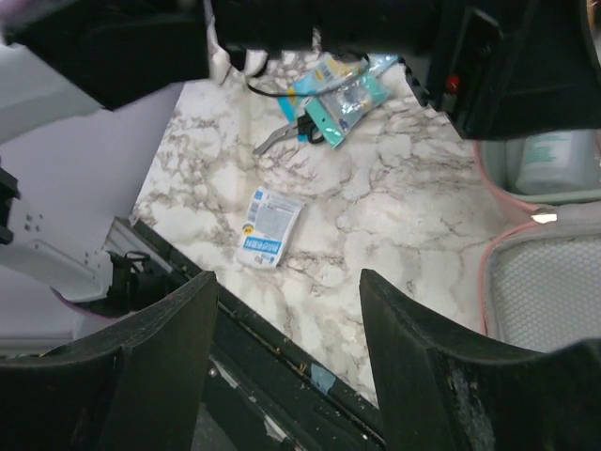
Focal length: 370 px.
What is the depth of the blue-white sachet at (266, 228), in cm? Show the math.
Real size ≈ 10.4 cm
Edges: (252, 267), (280, 195)
Size in pixels = √((280 - 252)² + (267 - 195)²) = 77 px
Depth = focal length × real size / size in pixels = 370 × 10.4 / 77 = 50.0 cm
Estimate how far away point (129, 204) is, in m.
0.829
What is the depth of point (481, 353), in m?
0.062
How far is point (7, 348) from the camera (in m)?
0.719
